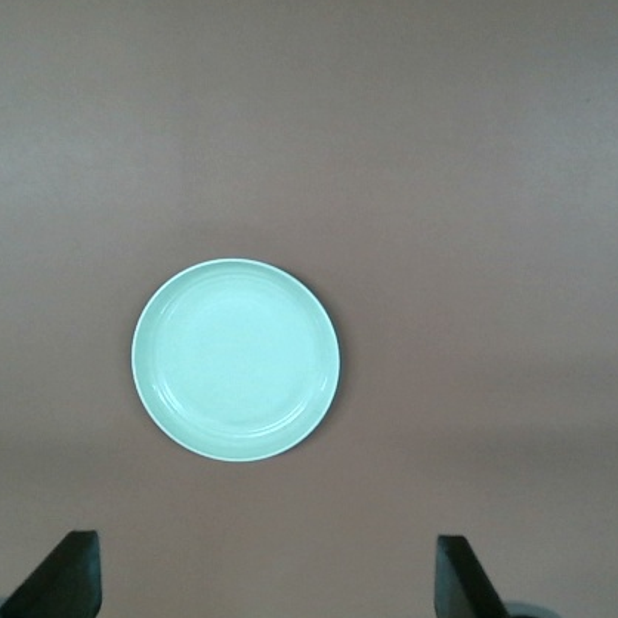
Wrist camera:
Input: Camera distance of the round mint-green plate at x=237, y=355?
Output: 0.561 metres
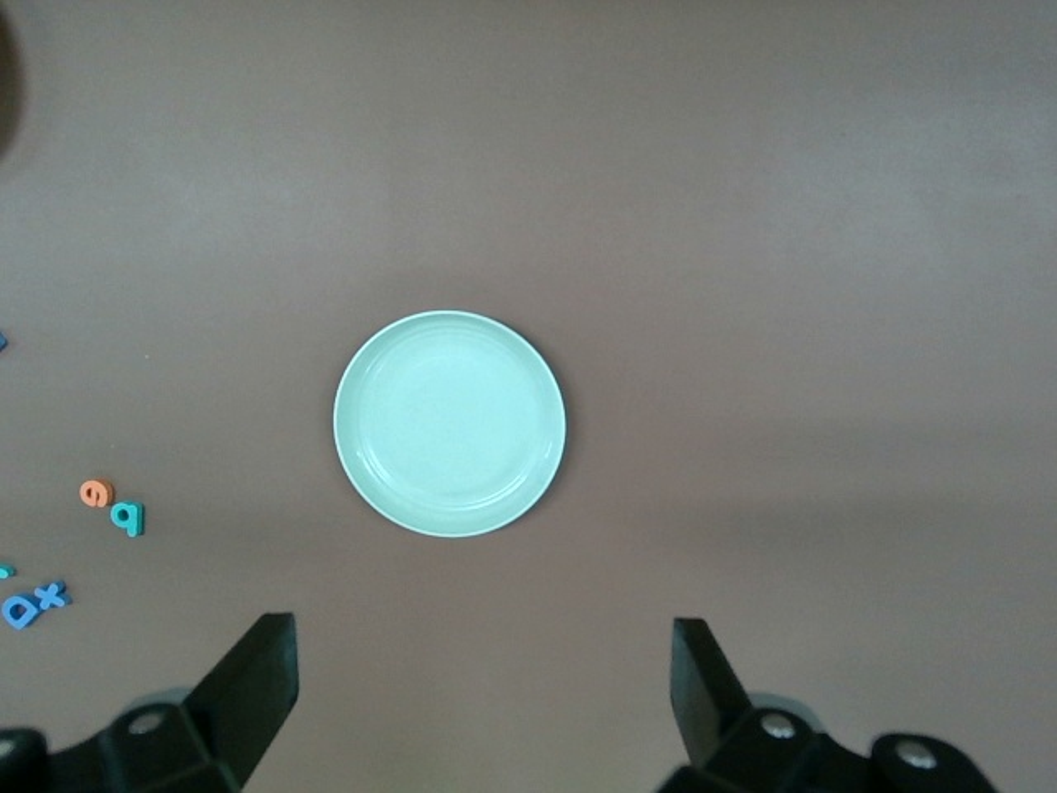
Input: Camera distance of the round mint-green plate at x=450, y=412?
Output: 0.561 metres
